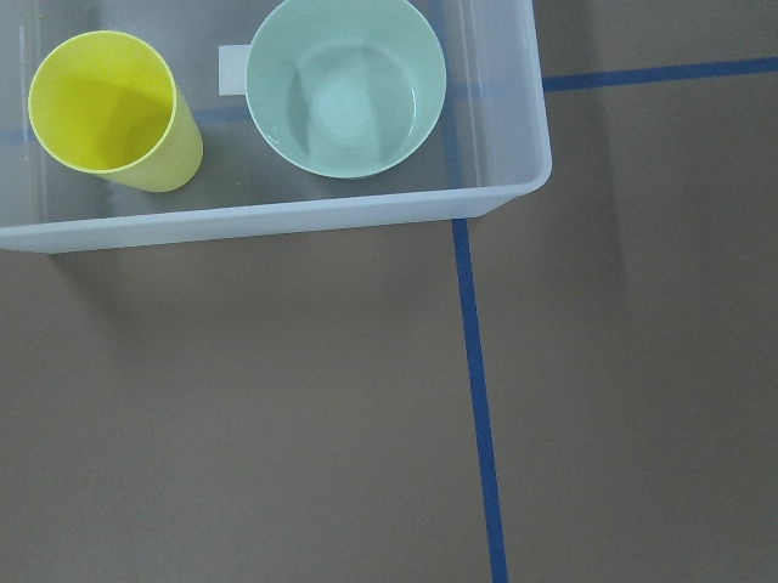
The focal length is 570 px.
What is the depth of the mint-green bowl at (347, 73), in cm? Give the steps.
True size ≈ 12.0 cm
Edges: (247, 89), (445, 89)
Size in the image = 445 - 247 = 198 px
Depth = focal length × true size / size in the image = 570 × 12.0 / 198 = 34.5 cm
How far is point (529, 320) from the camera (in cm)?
37.3
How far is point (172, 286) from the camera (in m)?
0.370
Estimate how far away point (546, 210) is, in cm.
37.8
